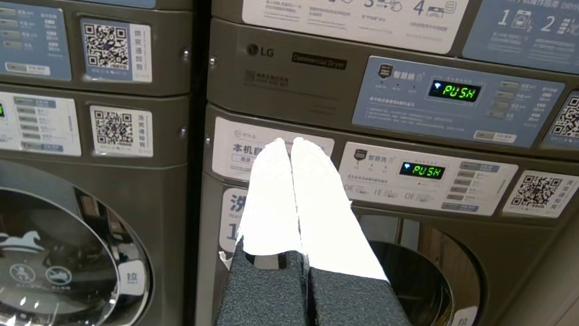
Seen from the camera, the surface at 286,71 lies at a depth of 54.6 centimeters.
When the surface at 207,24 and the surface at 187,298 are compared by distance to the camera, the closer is the surface at 207,24.
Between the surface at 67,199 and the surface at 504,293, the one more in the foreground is the surface at 67,199.
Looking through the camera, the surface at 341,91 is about 55.9 centimeters away.
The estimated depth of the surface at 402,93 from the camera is 56.0 centimeters.
